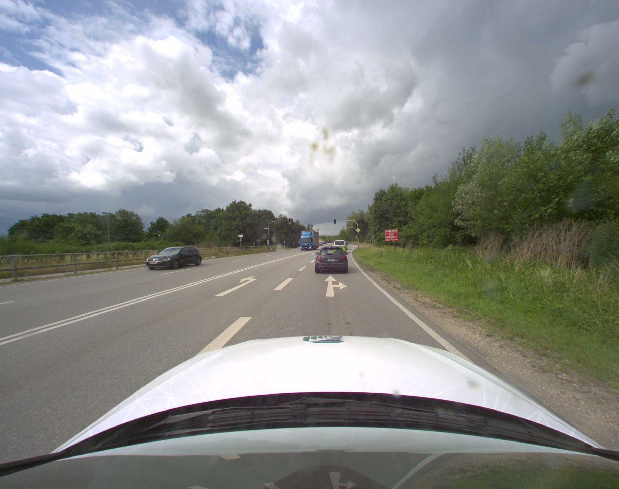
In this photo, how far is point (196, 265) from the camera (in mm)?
19294

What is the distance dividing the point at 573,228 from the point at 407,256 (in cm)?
817

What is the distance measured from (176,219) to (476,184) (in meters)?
42.7

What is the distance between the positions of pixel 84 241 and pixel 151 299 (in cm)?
5716

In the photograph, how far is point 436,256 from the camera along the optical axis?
12.9 meters

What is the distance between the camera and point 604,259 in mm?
6839

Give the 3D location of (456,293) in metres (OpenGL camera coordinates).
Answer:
(4.17, -1.36, -6.82)

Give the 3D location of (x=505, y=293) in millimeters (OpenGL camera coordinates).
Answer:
(4999, -1221, -6088)

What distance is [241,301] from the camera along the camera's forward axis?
6770 millimetres

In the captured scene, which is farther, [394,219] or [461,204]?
[394,219]

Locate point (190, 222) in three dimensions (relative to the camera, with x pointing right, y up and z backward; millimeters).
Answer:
(-19905, 3648, -42074)

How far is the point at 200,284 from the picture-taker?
9.67m

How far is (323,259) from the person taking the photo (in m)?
12.3

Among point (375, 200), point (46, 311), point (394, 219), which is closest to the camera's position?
point (46, 311)

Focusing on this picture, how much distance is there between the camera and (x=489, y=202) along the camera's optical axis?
1410cm

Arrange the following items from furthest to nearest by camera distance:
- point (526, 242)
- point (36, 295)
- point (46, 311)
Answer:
point (526, 242) > point (36, 295) > point (46, 311)

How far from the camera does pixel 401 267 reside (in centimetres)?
1276

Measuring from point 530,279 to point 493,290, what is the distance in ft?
3.28

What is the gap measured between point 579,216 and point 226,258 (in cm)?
2691

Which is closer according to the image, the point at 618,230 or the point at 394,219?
the point at 618,230

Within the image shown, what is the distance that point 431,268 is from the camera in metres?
11.0

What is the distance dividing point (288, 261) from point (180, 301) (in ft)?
49.8

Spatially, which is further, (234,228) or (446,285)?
(234,228)
